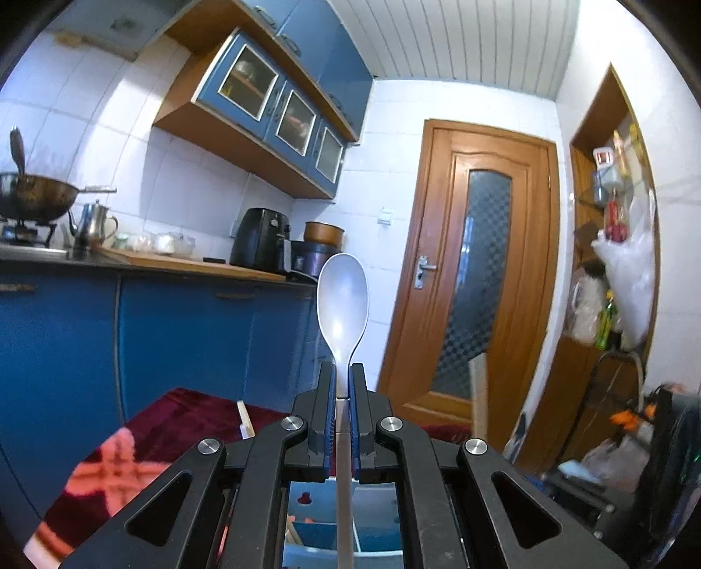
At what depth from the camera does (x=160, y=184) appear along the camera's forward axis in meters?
0.838

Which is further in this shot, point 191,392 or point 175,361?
point 175,361

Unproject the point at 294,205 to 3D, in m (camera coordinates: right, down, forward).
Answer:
(-0.337, -0.627, 1.710)

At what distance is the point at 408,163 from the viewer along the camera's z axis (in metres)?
1.438

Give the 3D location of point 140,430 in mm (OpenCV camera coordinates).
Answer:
(-264, 169, 245)

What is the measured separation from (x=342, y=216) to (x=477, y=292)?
0.892 m

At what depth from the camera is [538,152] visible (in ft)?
3.694

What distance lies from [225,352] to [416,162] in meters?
1.420

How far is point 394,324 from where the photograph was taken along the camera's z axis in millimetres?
1465

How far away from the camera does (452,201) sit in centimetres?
135.0

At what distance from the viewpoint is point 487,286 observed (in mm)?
1293

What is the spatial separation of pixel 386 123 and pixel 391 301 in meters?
1.159

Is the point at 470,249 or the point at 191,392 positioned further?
the point at 470,249

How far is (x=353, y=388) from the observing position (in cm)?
10.4

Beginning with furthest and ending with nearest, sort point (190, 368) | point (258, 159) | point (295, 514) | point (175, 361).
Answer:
point (258, 159) > point (190, 368) > point (175, 361) > point (295, 514)

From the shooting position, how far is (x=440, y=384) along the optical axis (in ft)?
4.501

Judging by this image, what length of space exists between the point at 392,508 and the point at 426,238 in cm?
140.4

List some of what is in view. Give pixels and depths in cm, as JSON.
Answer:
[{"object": "spoon", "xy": [342, 297], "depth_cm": 14.3}]
